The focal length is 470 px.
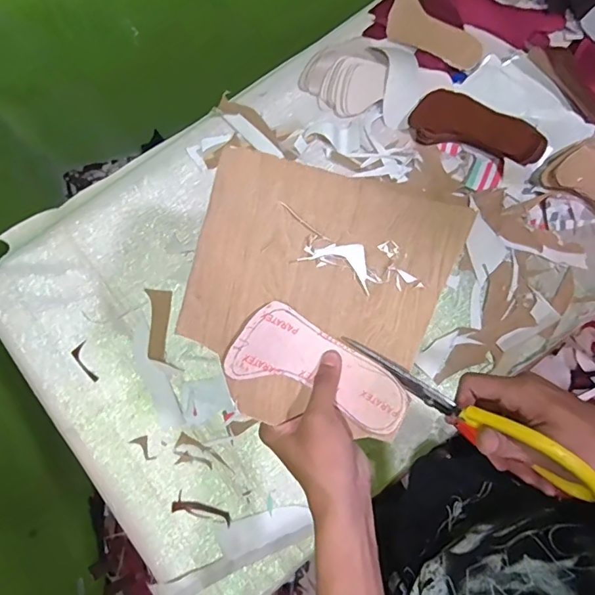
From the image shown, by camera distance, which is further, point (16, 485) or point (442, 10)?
point (16, 485)

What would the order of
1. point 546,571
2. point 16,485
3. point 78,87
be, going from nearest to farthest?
point 546,571, point 16,485, point 78,87

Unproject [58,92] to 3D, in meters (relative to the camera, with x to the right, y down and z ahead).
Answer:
(-0.635, -0.544, 1.260)

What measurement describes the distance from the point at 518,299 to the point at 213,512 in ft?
1.706

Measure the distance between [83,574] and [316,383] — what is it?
3.575 ft

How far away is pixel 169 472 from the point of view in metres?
0.644

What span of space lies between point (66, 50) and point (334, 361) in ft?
3.727

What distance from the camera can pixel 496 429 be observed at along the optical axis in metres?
0.337

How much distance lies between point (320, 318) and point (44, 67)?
44.83 inches

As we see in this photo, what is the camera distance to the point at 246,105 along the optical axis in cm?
75.4

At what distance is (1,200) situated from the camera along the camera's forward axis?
111.2cm

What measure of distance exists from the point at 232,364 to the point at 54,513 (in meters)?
0.984

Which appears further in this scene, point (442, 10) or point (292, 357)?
point (442, 10)

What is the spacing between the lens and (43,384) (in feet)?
2.182

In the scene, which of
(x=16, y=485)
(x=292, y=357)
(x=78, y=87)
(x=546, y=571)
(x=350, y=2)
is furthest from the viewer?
(x=350, y=2)

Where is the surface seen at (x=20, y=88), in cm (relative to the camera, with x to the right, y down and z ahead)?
(-69.5, -52.5, 119.0)

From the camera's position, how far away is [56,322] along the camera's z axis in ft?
2.254

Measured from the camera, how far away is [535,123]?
696mm

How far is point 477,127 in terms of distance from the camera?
0.707 m

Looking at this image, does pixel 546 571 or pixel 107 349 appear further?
pixel 107 349

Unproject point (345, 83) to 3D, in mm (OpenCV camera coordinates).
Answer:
(76, -339, 751)

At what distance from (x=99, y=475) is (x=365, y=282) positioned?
47.0cm

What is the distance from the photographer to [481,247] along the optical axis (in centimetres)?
69.9
